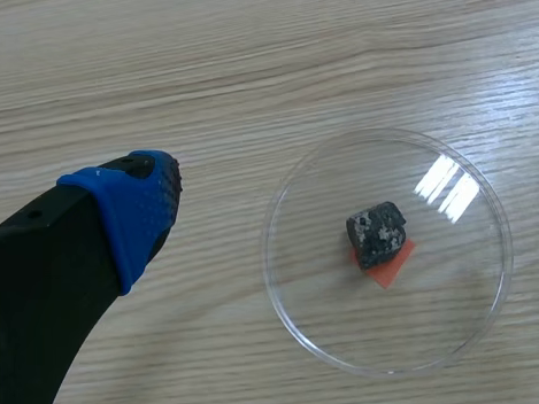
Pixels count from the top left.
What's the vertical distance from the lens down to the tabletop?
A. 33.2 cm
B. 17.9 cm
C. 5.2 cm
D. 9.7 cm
B
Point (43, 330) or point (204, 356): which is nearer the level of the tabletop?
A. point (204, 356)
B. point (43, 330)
A
